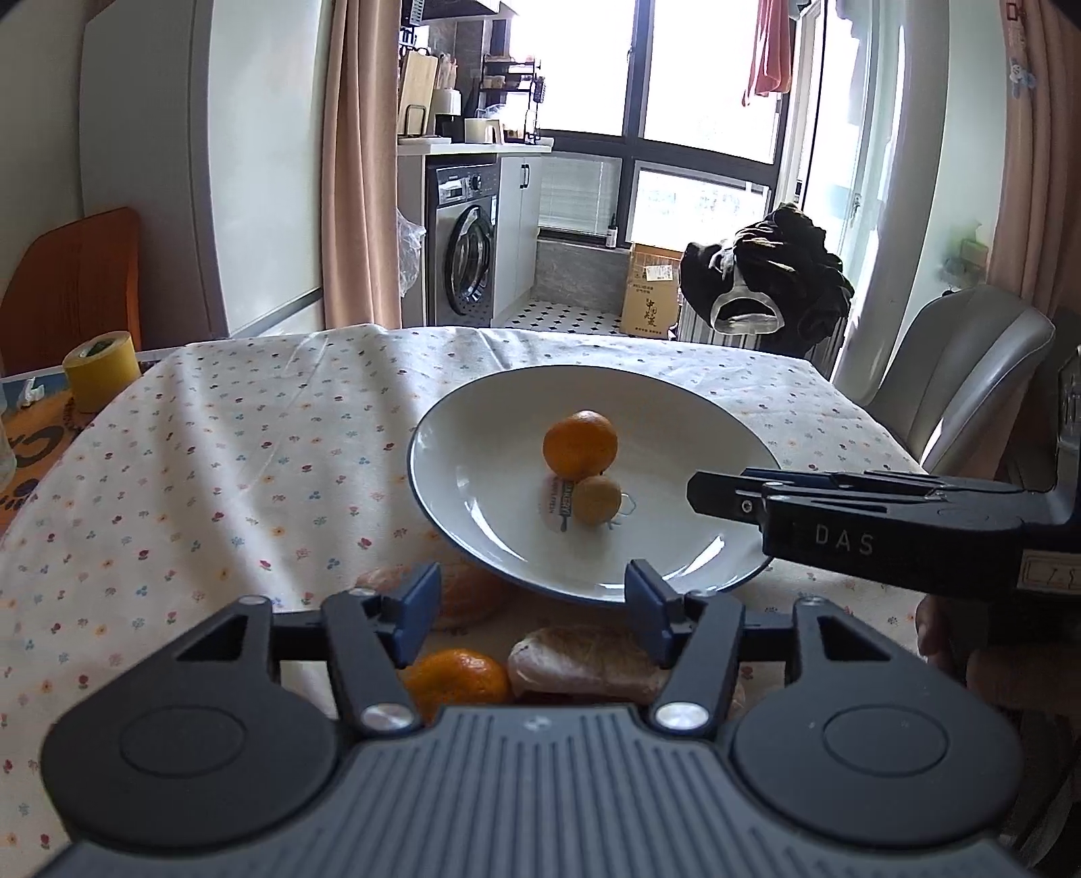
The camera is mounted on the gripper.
Putting the small orange at pixel (580, 443) and the yellow tape roll at pixel (118, 367) in a lunchbox without changing their sideways order in the image, on which side does the yellow tape roll at pixel (118, 367) end up: right or left? -> Left.
Pushing the yellow tape roll at pixel (118, 367) from its left side in the image, would it travel toward the edge or the middle of the photo? -> The middle.
